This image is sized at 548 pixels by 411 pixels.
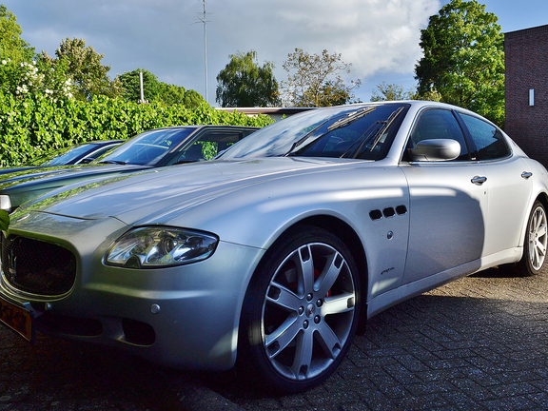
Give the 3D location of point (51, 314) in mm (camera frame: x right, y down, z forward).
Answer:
(-977, 479, 2047)

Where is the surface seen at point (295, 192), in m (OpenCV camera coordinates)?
(0.10, -0.06, 2.22)

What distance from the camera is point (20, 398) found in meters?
2.14

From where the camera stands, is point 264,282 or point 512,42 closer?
point 264,282

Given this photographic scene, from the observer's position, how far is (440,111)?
3455 mm

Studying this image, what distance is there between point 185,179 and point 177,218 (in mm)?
670

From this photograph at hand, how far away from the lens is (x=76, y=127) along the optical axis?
1098cm

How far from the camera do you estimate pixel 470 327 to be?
3.05m

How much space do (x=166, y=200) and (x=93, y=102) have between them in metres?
10.2

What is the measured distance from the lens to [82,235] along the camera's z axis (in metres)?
2.02

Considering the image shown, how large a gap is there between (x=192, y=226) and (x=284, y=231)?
1.47 feet

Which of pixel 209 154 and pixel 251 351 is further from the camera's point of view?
pixel 209 154

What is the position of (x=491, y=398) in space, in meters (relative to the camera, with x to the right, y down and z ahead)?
(1.00, 0.89, 2.15)

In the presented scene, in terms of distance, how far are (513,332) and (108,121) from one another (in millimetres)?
10508

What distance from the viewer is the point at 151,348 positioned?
1.85 metres

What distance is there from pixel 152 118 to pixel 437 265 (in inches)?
405

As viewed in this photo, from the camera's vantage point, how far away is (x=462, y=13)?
46.7 m

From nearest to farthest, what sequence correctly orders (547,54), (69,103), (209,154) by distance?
(209,154), (69,103), (547,54)

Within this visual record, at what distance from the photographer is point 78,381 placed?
230cm

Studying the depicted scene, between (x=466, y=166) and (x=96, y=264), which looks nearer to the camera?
(x=96, y=264)

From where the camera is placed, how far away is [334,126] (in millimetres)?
3213

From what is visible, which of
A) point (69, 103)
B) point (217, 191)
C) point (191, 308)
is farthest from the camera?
point (69, 103)

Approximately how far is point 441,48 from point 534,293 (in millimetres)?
50549
